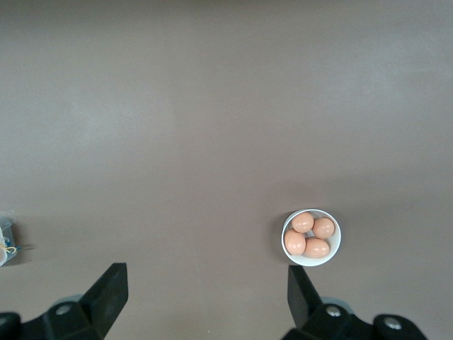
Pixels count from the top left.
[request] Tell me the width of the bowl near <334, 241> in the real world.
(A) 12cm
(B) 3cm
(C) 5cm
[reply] A
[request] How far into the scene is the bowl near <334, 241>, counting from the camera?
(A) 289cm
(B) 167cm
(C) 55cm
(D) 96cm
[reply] C
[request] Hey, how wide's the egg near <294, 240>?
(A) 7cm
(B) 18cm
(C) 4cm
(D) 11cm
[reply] C
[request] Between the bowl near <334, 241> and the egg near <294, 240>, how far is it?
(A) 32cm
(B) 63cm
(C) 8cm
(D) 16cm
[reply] C
